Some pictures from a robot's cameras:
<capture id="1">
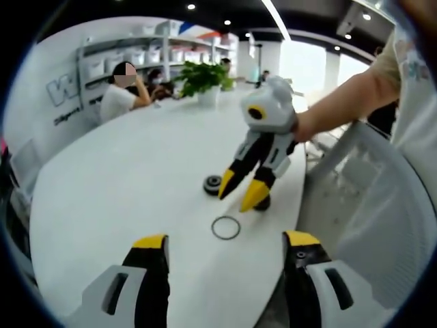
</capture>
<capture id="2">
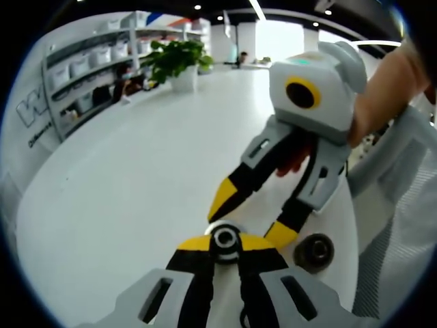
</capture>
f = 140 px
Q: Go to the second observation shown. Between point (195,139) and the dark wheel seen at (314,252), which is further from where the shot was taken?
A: point (195,139)
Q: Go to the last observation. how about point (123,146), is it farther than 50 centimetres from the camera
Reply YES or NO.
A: NO
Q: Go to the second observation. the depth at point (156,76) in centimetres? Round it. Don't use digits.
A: fifty-five centimetres
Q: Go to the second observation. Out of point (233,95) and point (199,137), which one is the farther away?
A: point (233,95)
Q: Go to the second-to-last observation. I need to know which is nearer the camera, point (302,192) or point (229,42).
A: point (302,192)
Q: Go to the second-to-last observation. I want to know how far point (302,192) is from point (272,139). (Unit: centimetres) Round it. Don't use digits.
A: fourteen centimetres
